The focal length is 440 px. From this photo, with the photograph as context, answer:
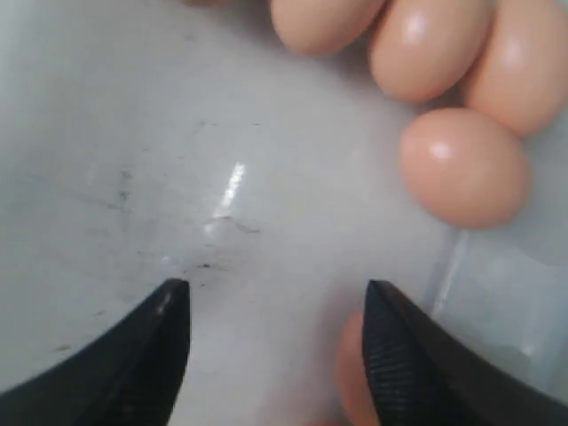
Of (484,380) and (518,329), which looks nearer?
(484,380)

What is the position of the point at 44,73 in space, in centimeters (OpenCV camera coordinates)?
(-8.8, -4.5, 16.3)

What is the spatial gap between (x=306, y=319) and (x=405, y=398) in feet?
0.323

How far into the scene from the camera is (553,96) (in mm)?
165

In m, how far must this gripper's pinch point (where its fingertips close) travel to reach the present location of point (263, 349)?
0.071

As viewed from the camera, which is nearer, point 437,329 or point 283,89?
point 437,329

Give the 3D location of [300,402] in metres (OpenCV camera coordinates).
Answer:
(0.008, 0.089, 0.188)

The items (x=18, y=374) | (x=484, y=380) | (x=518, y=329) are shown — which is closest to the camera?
(x=484, y=380)

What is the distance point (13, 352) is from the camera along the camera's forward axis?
0.161 metres

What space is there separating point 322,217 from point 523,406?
0.416ft

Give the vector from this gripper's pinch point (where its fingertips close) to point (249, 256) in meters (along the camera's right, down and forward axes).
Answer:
(-0.013, -0.006, 0.061)

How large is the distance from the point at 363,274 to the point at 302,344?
0.132 ft

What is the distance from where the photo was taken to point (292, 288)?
18.6cm

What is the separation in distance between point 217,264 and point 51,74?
3.75 inches

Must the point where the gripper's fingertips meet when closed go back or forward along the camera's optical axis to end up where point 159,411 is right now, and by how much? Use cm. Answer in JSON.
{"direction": "back", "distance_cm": 2.6}

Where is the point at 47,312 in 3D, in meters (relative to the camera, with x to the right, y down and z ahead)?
(-0.087, 0.044, 0.164)

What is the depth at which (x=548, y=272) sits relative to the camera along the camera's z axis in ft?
0.736

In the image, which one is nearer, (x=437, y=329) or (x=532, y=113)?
(x=437, y=329)

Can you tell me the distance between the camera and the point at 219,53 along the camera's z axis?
177 mm

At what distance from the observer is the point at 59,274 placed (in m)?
0.165

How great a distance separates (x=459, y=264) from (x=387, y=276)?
3.8 cm

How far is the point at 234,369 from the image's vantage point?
0.181 m

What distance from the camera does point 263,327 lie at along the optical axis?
183mm

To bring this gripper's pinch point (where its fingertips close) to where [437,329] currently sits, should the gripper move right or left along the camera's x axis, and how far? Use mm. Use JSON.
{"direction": "right", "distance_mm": 33}

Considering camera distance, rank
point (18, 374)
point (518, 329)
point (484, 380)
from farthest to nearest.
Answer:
point (518, 329), point (18, 374), point (484, 380)

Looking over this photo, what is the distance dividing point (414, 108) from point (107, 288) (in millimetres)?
149

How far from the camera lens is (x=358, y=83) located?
0.190 m
